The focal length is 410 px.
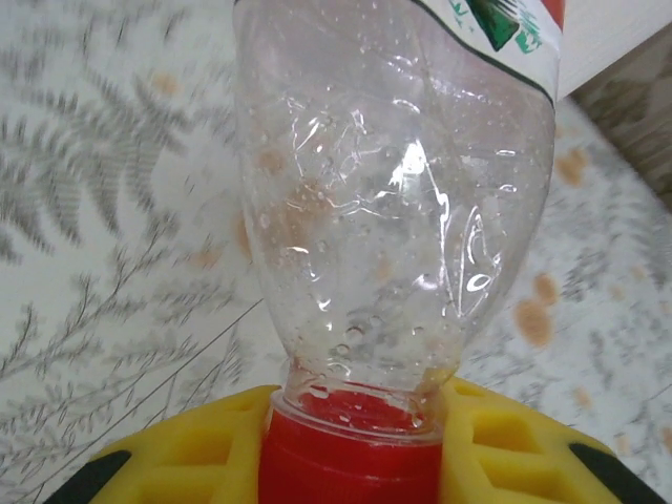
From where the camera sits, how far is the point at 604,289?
15.39 inches

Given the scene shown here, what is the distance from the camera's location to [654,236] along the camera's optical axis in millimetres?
484

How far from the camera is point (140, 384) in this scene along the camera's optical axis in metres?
0.19

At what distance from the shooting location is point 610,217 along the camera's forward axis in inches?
17.86

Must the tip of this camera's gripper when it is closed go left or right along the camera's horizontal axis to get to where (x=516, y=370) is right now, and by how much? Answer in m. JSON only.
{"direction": "right", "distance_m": 0.127}

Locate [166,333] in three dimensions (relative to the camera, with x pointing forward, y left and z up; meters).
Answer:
(0.203, 0.086, -0.040)

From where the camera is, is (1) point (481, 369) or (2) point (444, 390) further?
(1) point (481, 369)

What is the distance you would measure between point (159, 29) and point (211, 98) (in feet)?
0.20

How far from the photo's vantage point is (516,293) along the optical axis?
33.0 cm

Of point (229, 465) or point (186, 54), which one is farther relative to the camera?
point (186, 54)

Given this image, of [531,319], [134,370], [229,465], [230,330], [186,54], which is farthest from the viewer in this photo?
[531,319]

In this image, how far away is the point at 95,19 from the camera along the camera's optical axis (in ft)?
0.85

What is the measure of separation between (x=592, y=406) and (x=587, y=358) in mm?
40

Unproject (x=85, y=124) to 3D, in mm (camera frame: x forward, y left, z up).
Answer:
(228, 143, 72)

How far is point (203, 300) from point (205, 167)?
0.09 m

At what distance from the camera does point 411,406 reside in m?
0.07

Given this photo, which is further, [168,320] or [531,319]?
[531,319]

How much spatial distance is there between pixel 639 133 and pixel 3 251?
0.71 m

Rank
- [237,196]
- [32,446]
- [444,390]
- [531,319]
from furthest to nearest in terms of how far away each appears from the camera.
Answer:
[531,319]
[237,196]
[32,446]
[444,390]

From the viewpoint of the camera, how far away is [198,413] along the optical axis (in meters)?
0.08

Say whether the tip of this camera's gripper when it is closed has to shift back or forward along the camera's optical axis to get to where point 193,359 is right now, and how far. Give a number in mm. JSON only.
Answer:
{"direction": "forward", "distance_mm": 110}

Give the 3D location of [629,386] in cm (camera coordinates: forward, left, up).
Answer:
(34.8, -25.0, -11.6)

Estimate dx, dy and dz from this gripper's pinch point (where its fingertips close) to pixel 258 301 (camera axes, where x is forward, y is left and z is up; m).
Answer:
(0.138, 0.048, 0.006)

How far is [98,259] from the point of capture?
7.99 inches

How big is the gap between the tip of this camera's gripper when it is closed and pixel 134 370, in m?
0.14

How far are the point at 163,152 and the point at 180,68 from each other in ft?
0.23

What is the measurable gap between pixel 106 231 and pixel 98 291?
33 millimetres
